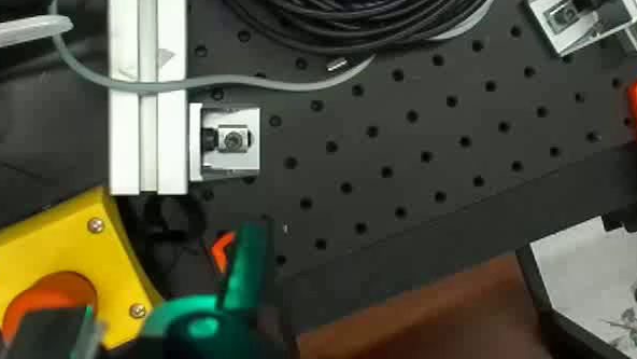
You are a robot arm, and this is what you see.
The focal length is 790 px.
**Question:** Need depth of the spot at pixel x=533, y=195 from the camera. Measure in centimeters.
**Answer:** 48 centimeters

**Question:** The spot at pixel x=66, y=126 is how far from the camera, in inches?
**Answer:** 18 inches

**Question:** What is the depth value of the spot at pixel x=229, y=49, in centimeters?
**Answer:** 45 centimeters

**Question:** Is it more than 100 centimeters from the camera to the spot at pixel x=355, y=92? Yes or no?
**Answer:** no

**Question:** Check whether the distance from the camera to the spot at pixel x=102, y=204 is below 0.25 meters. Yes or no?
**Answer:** no

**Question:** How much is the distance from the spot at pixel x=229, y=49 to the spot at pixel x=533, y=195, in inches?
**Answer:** 8 inches

